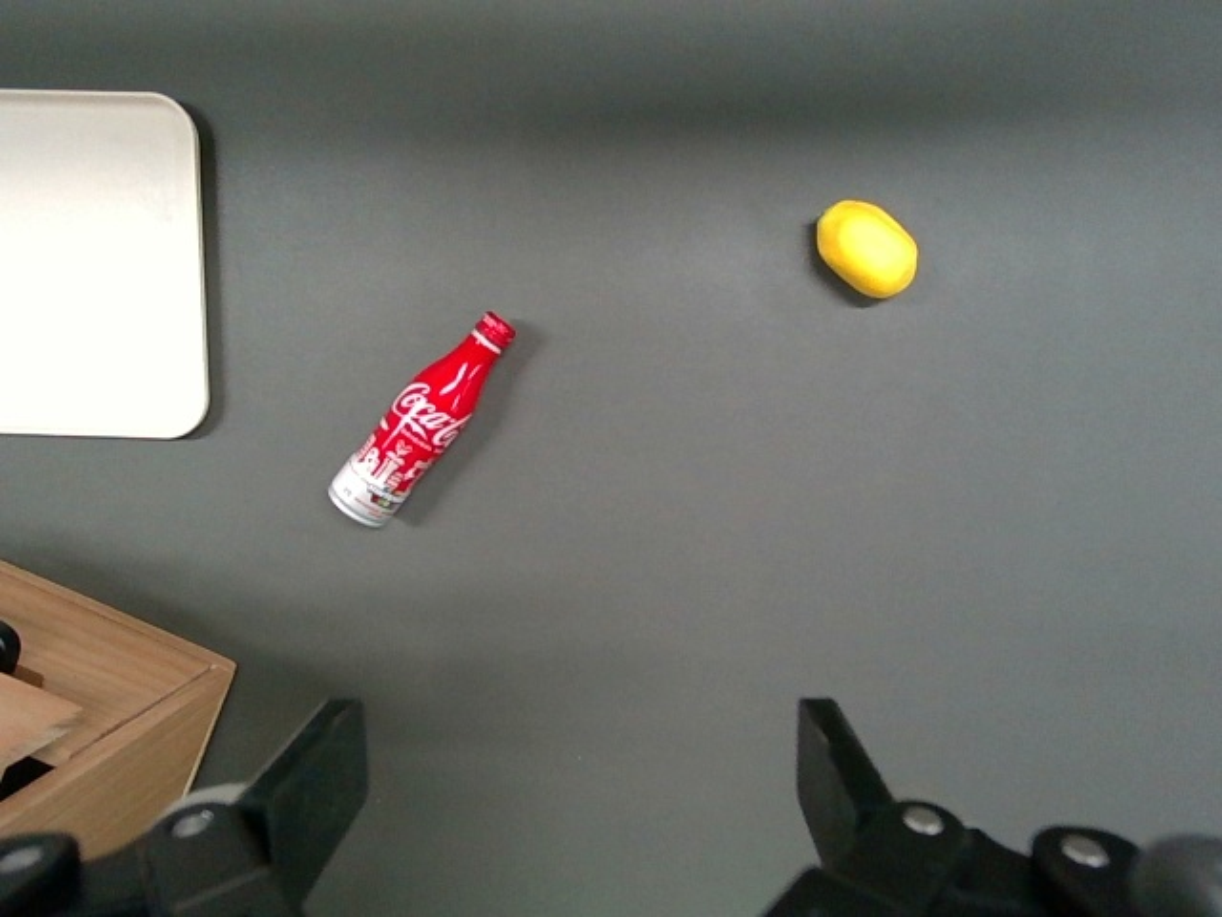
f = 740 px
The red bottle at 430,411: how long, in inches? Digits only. 8
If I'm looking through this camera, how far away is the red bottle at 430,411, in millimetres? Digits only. 545
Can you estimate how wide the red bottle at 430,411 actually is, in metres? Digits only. 0.05
